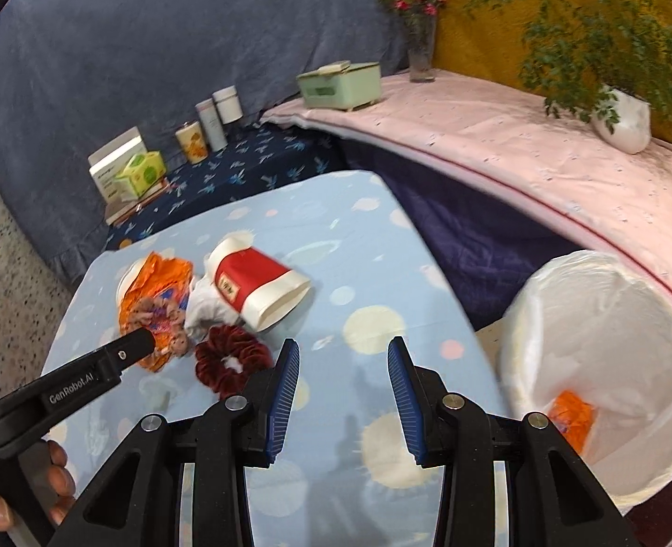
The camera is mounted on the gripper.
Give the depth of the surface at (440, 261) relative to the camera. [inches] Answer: 30.2 inches
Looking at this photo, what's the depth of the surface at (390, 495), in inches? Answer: 6.0 inches
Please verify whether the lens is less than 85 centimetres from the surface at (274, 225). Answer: Yes
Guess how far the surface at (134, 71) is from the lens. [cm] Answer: 57.8 centimetres
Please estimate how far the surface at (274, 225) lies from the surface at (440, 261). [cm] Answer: 52.4 centimetres
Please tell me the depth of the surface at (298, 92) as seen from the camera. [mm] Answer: 947 millimetres
